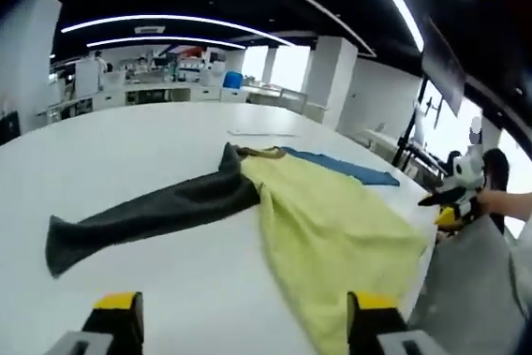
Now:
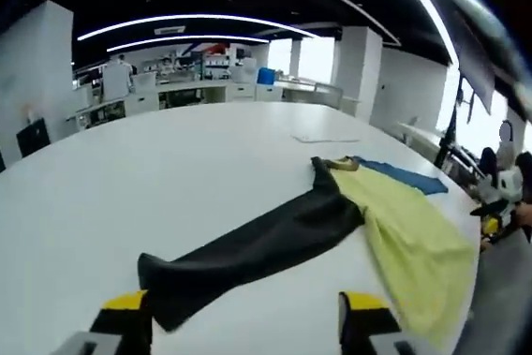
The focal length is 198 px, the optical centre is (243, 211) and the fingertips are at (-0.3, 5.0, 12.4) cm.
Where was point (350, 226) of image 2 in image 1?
[244, 203]
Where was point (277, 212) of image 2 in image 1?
[171, 187]
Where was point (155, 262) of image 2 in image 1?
[59, 222]
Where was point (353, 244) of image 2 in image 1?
[240, 219]
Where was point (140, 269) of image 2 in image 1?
[49, 229]
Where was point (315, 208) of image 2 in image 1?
[203, 184]
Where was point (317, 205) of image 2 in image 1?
[207, 181]
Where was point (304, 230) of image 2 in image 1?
[186, 202]
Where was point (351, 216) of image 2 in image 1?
[245, 193]
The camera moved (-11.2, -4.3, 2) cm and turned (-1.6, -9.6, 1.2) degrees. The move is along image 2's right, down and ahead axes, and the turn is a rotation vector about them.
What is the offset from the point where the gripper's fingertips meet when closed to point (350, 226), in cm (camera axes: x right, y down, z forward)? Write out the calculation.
Match in image 1: (244, 203)
Lens distortion: too large to triangulate
Depth ≈ 26.2 cm
Right of the camera ≈ 16.0 cm
Down from the camera ≈ 2.2 cm
From the fingertips = (right, down, depth) − fingertips = (16.0, 2.2, 26.2) − (-0.3, 5.0, 12.4) = (16.3, -2.8, 13.8) cm
Between the fingers? no
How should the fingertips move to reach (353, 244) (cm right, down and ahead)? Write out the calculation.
Match in image 1: (240, 219)
Lens distortion: too large to triangulate
Depth ≈ 24.2 cm
Right of the camera ≈ 15.4 cm
Down from the camera ≈ 4.7 cm
From the fingertips = (right, down, depth) − fingertips = (15.4, 4.7, 24.2) − (-0.3, 5.0, 12.4) = (15.7, -0.3, 11.8) cm
Between the fingers? no
